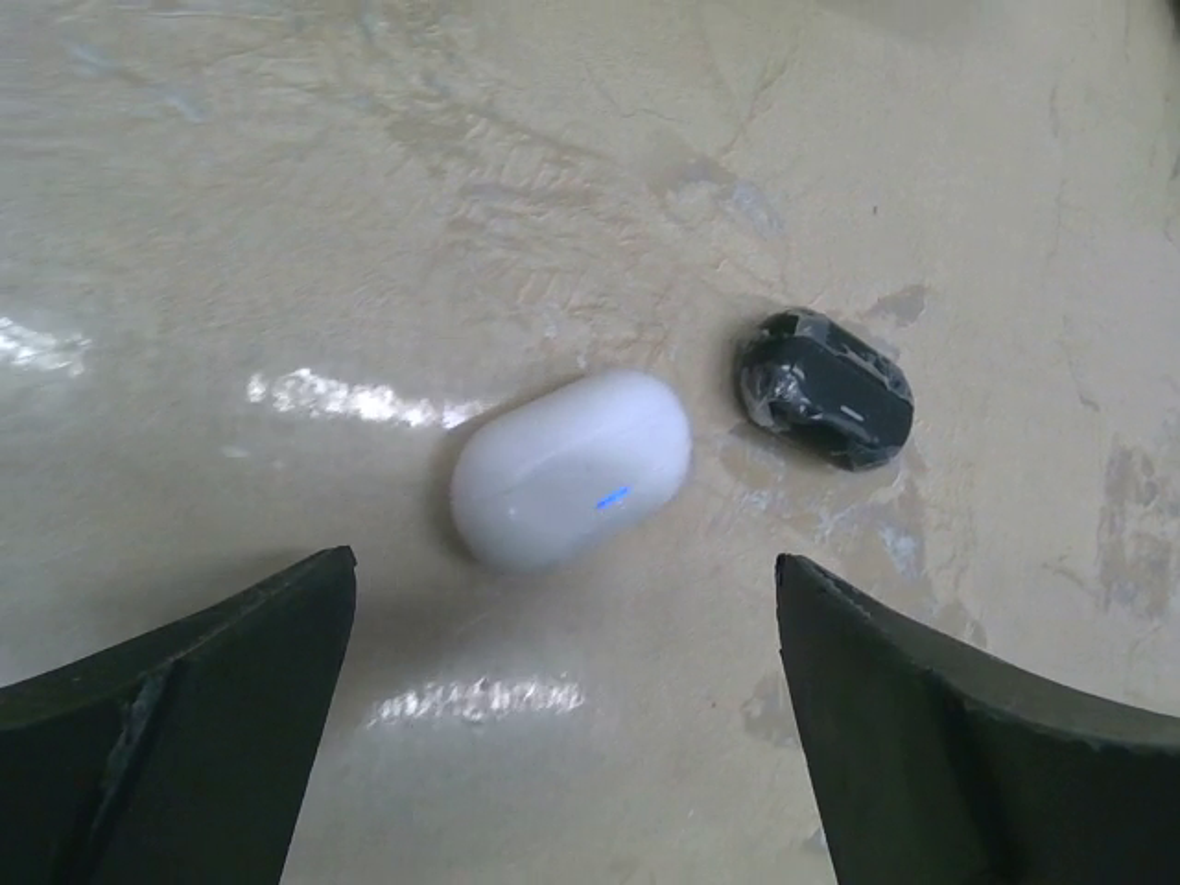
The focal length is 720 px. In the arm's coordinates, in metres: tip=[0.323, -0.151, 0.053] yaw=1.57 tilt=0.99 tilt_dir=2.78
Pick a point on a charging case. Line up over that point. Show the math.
Charging case: pixel (572, 465)
Spot straight below the gripper: (520, 558)
Gap right in the picture ≈ 0.011 m
Gap up in the picture ≈ 0.021 m
Picture right, in the arm's axes = (cos(yaw), sin(yaw)) = (cos(1.57), sin(1.57)) = (0.001, 1.000)
Picture up, in the arm's axes = (-sin(yaw), cos(yaw)) = (-1.000, 0.001)
Move = gap right × picture right + gap up × picture up = 0.011 × (0.001, 1.000) + 0.021 × (-1.000, 0.001) = (-0.021, 0.011) m
Goal = tip + move = (0.323, -0.151) + (-0.021, 0.011) = (0.302, -0.140) m
Distance to move = √((-0.021)² + 0.011²) = 0.024 m
Already lined up (within 0.02 m)? 0.024 ≥ 0.02, so no
